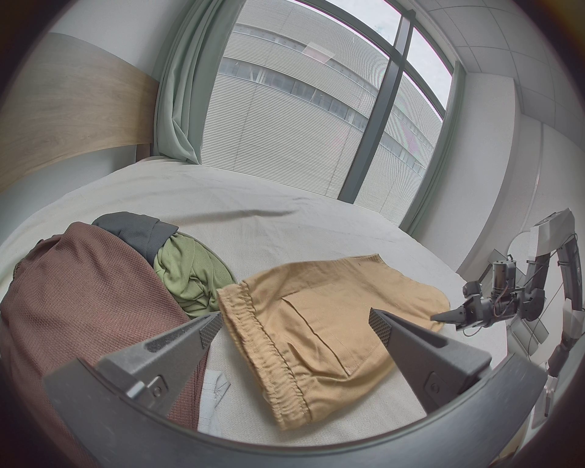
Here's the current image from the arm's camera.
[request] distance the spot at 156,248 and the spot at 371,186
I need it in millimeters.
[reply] Approximately 1639 mm.
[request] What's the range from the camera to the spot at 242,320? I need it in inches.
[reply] Approximately 5.4 in.
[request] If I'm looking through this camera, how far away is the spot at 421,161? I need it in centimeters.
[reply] Somewhere near 140.0 cm.
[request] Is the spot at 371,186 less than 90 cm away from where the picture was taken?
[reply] no
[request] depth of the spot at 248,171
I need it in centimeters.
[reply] It's 107.0 cm away.
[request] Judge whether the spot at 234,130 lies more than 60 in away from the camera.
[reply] no
